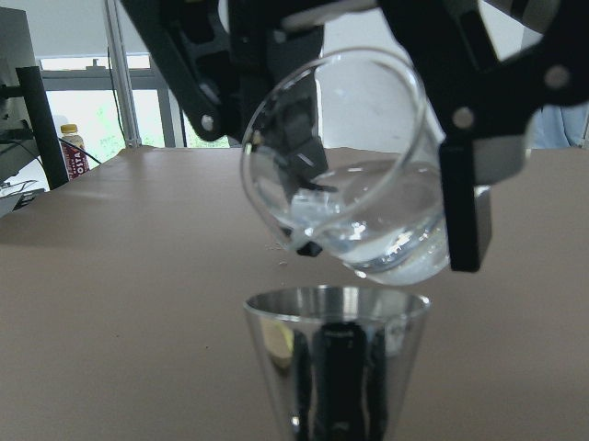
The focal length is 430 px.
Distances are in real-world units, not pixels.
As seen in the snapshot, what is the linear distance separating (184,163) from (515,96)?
0.982 metres

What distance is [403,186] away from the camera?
10.8 cm

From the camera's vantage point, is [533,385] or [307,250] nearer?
[307,250]

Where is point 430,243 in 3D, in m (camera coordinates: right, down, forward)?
(0.037, 0.006, 0.118)

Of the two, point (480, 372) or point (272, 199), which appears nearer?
point (272, 199)

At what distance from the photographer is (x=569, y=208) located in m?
0.719

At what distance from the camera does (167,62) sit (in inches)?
5.29

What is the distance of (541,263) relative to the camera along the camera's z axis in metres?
0.548

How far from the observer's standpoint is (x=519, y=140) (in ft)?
0.324

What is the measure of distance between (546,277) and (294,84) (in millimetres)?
509

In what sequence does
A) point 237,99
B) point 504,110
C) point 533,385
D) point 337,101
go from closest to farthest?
point 504,110 < point 337,101 < point 237,99 < point 533,385

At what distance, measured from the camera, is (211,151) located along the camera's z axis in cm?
112.8

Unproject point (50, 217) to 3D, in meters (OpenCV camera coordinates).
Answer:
(-0.415, -0.010, 0.724)

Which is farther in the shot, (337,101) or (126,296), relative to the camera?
(126,296)

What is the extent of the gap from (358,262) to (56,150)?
2.981 feet

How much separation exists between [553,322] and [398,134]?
421 millimetres

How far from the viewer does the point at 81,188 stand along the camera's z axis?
2.817 feet

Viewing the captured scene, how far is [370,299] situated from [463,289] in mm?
408

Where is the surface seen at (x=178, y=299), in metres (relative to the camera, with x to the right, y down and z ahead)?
(-0.133, 0.088, 0.487)

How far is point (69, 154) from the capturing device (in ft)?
3.489

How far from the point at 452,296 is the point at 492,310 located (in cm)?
4.4

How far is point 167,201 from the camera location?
2.570 ft

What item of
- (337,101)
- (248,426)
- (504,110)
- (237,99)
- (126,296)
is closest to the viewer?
(504,110)
